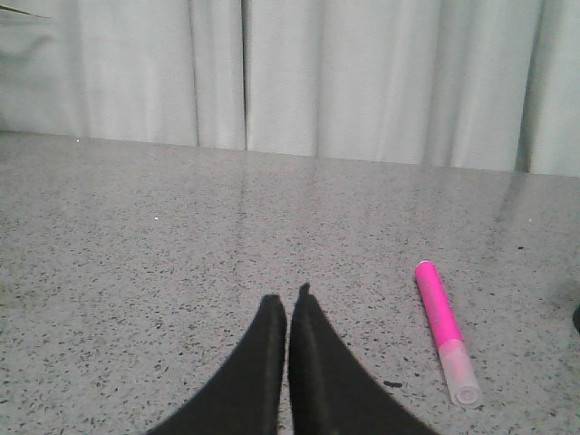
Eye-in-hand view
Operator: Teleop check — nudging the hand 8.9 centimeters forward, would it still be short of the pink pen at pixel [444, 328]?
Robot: Yes
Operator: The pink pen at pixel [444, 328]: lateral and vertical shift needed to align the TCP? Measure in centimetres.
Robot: Right: 9.2 centimeters and down: 9.2 centimeters
